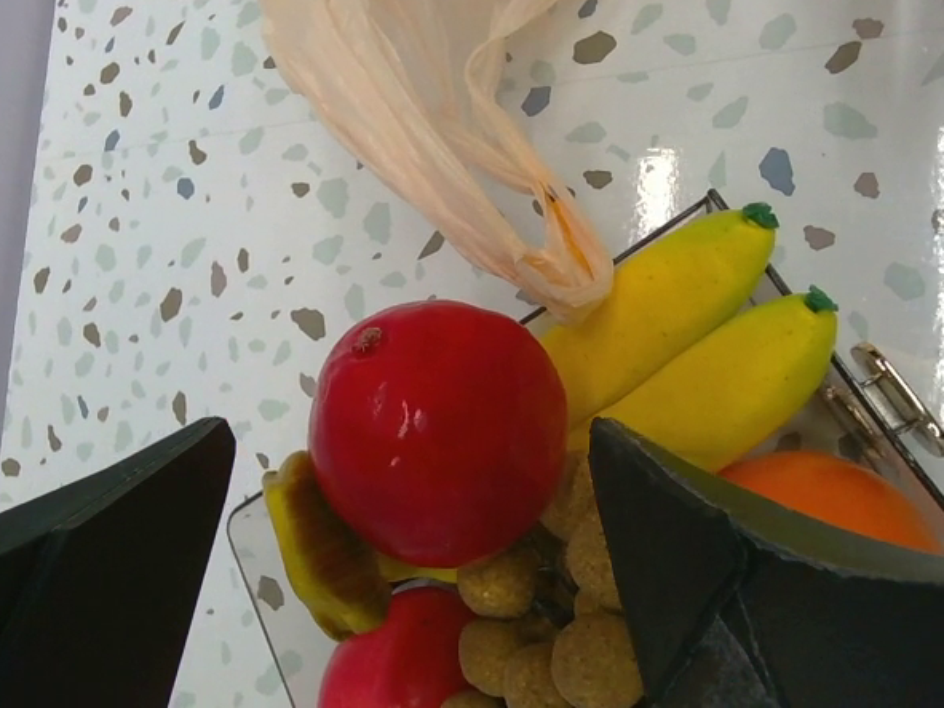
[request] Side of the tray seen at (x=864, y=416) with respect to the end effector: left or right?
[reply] right
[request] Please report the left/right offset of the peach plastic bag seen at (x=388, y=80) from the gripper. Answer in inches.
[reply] left 0.3
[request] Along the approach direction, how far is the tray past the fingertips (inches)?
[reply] 0.9
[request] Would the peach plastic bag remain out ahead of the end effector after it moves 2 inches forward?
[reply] yes
